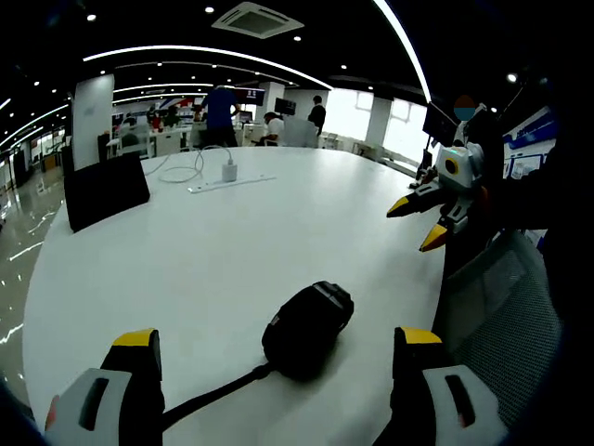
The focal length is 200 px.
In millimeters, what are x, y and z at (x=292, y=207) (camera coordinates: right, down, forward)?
(15, -67, 480)

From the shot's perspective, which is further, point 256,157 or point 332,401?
point 256,157

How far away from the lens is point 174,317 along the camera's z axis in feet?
0.631

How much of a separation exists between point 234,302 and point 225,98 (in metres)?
3.132

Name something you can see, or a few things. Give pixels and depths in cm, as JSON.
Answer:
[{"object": "tape measure", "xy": [309, 327], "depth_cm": 13.5}]

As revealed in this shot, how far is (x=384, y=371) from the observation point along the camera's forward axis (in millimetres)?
168

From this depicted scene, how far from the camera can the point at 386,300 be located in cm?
26.4

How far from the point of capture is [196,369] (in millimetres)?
149

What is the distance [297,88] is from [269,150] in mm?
6339

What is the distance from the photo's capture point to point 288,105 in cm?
349.3

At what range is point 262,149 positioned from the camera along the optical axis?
45.15 inches

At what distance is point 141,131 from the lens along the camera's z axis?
201.6 cm

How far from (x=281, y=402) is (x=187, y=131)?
3.543 meters

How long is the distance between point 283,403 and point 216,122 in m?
3.145

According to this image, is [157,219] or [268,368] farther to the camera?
[157,219]

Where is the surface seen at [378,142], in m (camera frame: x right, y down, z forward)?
(2.487, -2.516, 4.555)

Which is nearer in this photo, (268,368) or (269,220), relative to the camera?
(268,368)

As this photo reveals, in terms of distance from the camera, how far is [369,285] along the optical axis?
288mm
